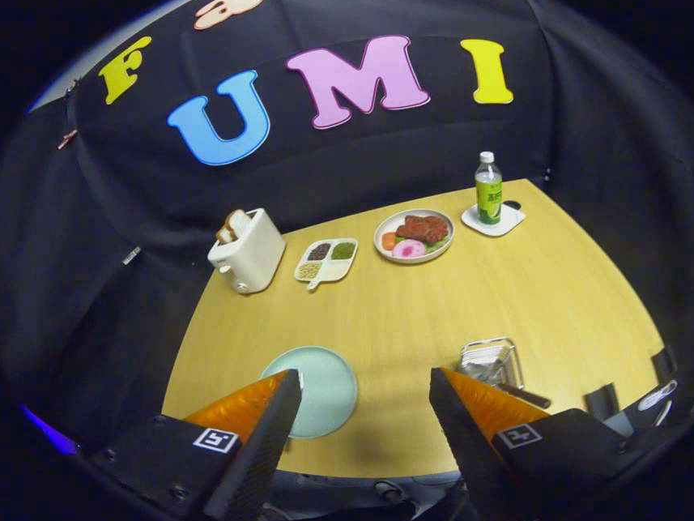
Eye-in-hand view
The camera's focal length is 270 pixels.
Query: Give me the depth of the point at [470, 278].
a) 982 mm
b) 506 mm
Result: b
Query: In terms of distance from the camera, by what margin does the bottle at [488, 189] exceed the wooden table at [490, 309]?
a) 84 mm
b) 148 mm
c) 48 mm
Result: a
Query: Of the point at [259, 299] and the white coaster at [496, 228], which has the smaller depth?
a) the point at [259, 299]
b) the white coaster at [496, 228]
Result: b
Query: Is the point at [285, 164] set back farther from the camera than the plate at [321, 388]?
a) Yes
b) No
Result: a
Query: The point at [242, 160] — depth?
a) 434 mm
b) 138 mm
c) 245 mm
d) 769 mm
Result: d
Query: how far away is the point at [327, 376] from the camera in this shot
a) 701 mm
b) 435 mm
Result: b
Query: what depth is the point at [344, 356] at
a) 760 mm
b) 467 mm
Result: b
